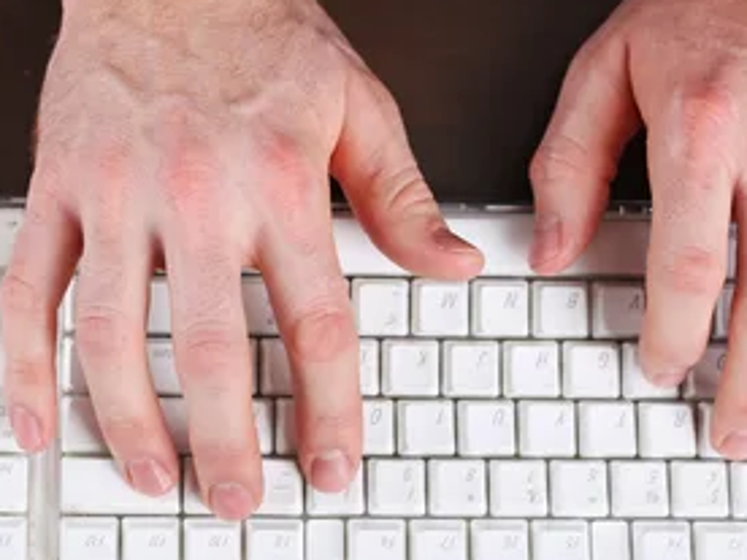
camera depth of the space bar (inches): 20.0
